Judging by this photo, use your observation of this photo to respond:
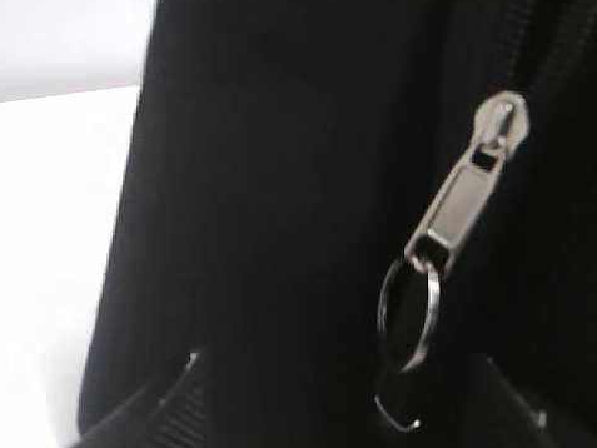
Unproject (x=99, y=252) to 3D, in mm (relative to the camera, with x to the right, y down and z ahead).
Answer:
(-77, 11, 243)

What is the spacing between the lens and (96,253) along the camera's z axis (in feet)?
0.797

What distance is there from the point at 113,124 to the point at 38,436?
20.2 centimetres

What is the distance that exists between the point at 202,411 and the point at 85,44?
0.322m

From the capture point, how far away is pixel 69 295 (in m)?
0.220

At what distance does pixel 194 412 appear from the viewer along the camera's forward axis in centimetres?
10.3

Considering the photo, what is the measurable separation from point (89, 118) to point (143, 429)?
28.2 cm

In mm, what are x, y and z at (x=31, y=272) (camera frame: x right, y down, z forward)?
(-95, 17, 227)

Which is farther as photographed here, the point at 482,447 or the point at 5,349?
the point at 5,349

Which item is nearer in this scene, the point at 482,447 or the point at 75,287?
the point at 482,447

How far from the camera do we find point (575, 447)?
0.267 ft

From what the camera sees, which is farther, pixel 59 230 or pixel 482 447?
pixel 59 230

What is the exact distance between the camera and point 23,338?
0.200 metres

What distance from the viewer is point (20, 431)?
17.2cm

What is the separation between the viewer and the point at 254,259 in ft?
0.424

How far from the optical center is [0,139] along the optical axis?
0.304m

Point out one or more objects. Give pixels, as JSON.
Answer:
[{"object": "zipper", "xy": [458, 209]}]

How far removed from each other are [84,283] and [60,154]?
100 millimetres
